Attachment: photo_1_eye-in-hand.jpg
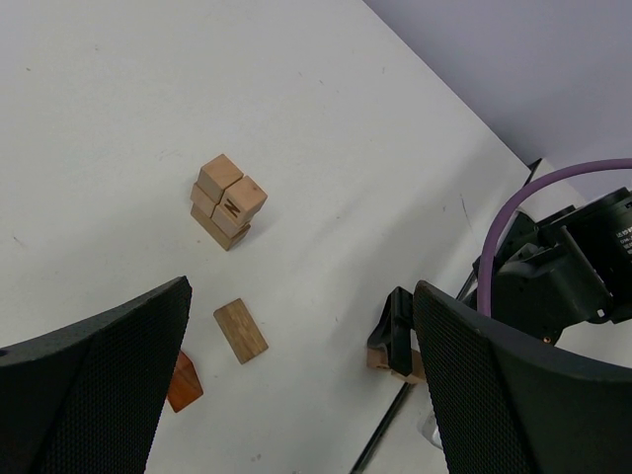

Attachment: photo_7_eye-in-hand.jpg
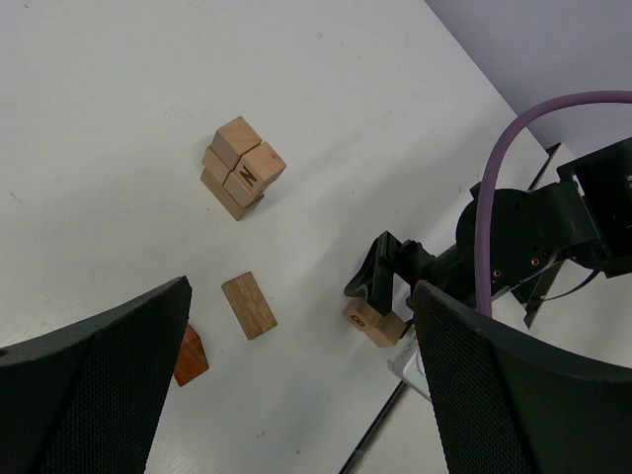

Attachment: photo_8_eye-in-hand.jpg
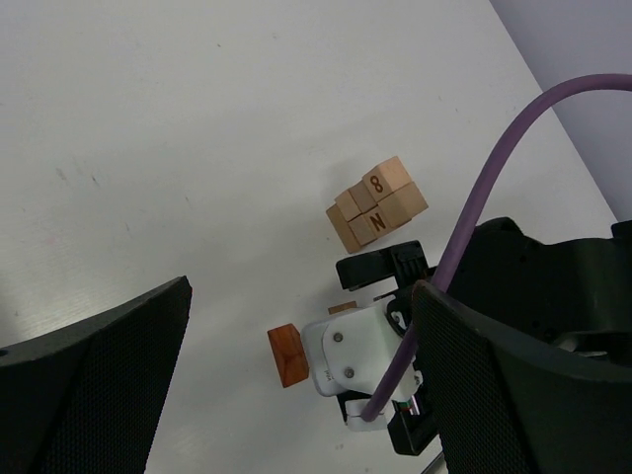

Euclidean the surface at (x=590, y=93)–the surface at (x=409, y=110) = 16.5 inches
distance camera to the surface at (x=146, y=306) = 4.4 inches
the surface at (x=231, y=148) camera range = 17.2 inches
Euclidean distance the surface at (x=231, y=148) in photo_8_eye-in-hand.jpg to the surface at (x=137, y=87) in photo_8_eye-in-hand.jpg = 4.5 inches
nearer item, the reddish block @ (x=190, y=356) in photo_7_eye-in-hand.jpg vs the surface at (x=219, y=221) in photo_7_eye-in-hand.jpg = The reddish block @ (x=190, y=356) in photo_7_eye-in-hand.jpg
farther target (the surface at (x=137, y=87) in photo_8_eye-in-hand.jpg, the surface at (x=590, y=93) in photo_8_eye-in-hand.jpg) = The surface at (x=590, y=93) in photo_8_eye-in-hand.jpg
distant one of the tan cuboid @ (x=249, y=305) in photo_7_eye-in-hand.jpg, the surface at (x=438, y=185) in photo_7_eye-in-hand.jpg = The surface at (x=438, y=185) in photo_7_eye-in-hand.jpg
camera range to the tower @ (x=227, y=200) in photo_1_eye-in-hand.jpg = 14.4 inches
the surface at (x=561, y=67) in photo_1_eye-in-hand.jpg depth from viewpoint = 26.4 inches
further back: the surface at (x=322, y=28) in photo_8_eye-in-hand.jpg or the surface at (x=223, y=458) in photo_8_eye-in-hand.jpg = The surface at (x=322, y=28) in photo_8_eye-in-hand.jpg
